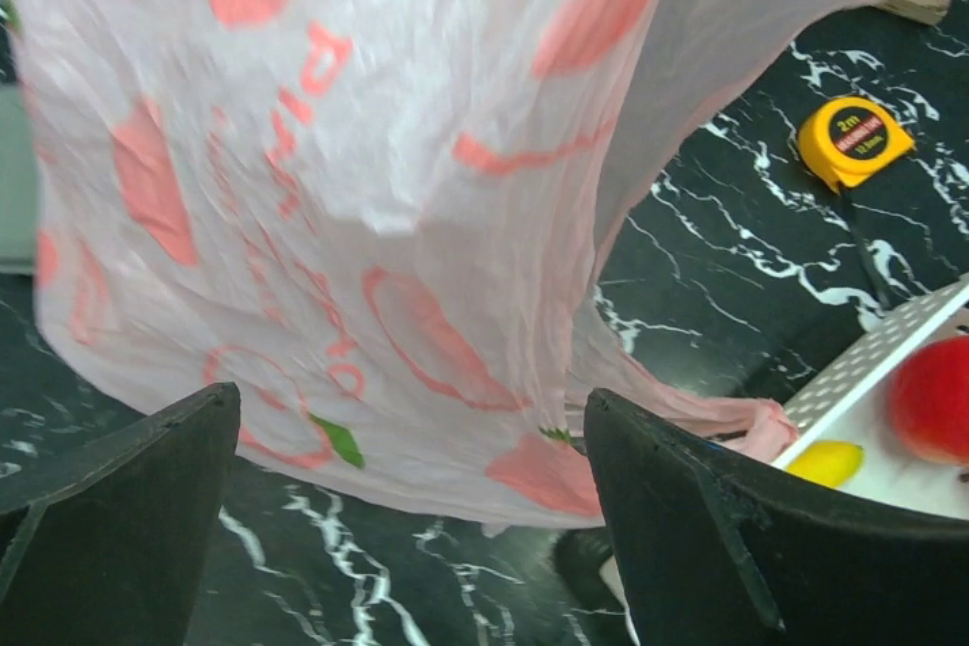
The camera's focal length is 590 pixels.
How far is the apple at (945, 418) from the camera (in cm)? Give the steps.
True size ≈ 6.9 cm
Edge pixels: (945, 339), (945, 463)
Size in the image = 463 - 339 = 124 px
Distance from the camera = focal length × true size / size in the image = 590 × 6.9 / 124 = 32.8 cm
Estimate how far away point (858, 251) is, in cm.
39.2
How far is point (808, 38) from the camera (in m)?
0.43
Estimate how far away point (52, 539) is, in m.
0.07
